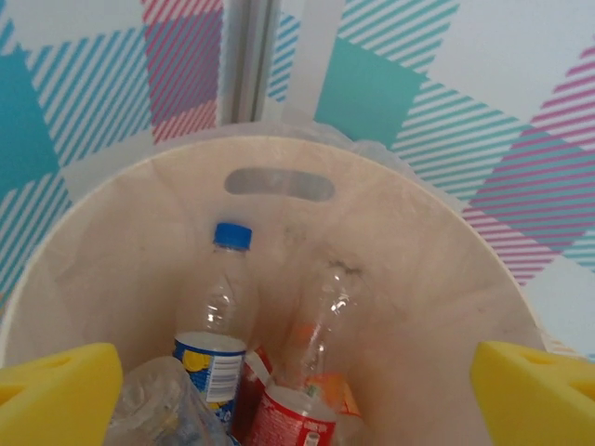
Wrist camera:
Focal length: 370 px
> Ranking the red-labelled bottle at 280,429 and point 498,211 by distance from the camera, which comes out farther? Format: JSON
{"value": "point 498,211"}
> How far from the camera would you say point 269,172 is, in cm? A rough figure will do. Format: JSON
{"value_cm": 28}
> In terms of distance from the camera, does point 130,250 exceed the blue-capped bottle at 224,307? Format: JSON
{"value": false}
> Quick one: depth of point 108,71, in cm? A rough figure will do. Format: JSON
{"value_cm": 26}
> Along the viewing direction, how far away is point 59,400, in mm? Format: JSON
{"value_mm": 70}
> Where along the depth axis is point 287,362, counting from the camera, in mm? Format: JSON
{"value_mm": 326}
